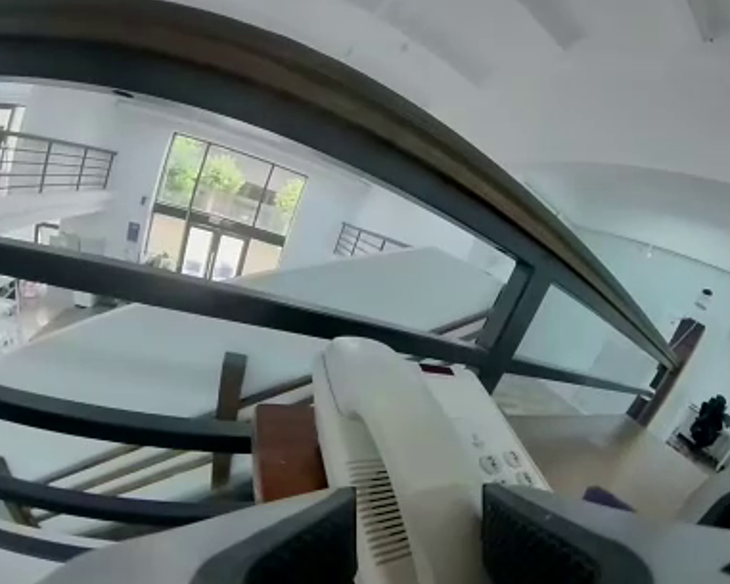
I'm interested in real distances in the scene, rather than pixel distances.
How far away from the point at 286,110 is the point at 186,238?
10.955 metres

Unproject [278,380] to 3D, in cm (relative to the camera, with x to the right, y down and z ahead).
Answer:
(-69.6, 67.2, 221.7)

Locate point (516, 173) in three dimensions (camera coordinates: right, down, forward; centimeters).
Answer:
(196.4, -169.7, 357.2)

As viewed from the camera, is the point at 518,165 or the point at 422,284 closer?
the point at 422,284

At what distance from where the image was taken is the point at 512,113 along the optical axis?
3615 mm

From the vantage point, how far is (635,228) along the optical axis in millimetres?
3473

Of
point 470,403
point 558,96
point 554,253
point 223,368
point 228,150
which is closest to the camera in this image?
point 470,403

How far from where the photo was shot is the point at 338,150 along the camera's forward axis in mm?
253

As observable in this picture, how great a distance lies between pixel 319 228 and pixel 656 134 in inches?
352.37

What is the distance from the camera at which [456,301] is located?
2.653 meters

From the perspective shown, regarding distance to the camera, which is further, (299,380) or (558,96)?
(558,96)

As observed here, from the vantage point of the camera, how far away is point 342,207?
9.594 metres

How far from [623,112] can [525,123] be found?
4.529ft

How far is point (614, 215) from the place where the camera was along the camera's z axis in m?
3.680

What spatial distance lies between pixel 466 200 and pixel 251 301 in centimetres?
24.7

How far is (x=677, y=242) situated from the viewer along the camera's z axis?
286.4 centimetres

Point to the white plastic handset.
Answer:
[418, 514]

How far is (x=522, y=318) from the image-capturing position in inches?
17.19
